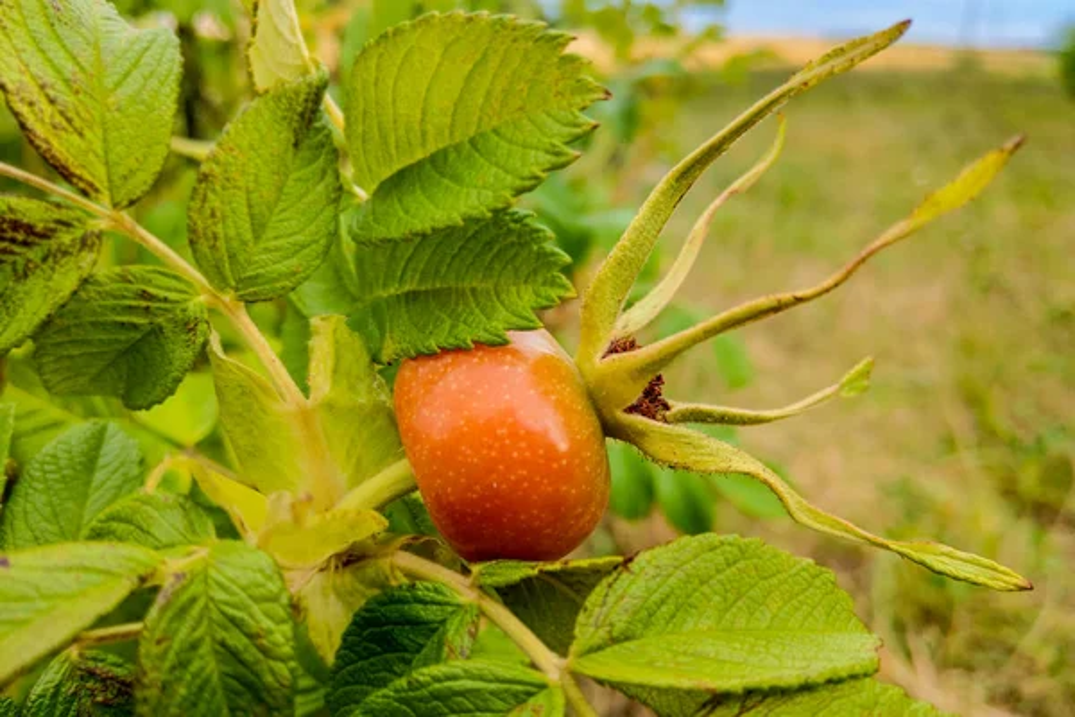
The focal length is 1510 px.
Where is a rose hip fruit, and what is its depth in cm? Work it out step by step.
Pixel: (504, 449)
Edge pixels: (450, 350), (563, 554)
Size in the image = sqrt((563 - 450)^2 + (554 - 350)^2) = 233 px
Actual size ≈ 2.5 cm
Depth = focal length * actual size / size in the image = 1510 * 2.5 / 233 = 16.2 cm
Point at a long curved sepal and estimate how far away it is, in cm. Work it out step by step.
Pixel: (798, 508)
Edge pixels: (619, 422), (1031, 587)
Size in the image = sqrt((1031 - 619)^2 + (587 - 422)^2) = 444 px
Actual size ≈ 4.9 cm
Depth = focal length * actual size / size in the image = 1510 * 4.9 / 444 = 16.7 cm
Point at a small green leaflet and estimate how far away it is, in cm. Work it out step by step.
Pixel: (721, 621)
Edge pixels: (581, 621), (878, 642)
Size in the image = sqrt((878 - 581)^2 + (642 - 621)^2) = 298 px
Actual size ≈ 3.1 cm
Depth = focal length * actual size / size in the image = 1510 * 3.1 / 298 = 15.7 cm
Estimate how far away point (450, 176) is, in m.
0.16
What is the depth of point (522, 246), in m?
0.17
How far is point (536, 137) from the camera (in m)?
0.16
